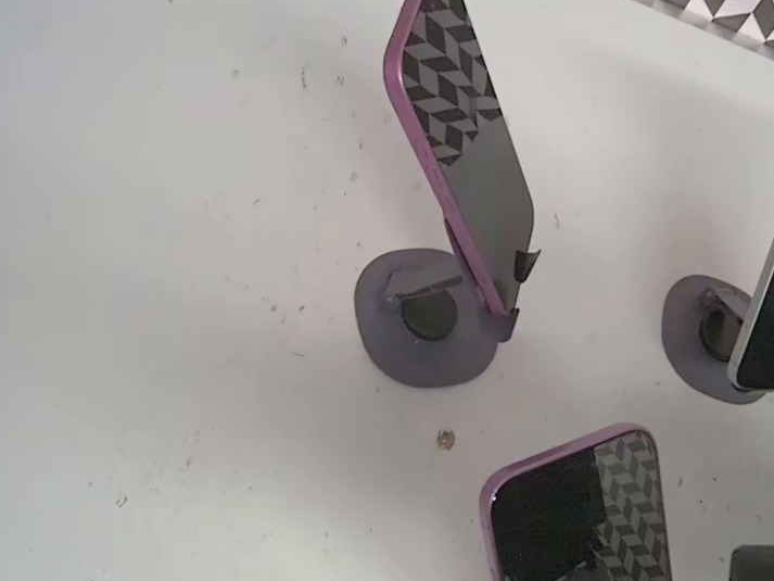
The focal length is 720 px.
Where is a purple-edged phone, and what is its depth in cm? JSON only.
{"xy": [439, 88], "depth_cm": 30.5}
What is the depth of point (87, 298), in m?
0.382
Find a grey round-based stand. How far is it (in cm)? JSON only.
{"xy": [699, 305], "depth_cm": 47.7}
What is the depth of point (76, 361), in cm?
36.9
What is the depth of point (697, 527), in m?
0.423
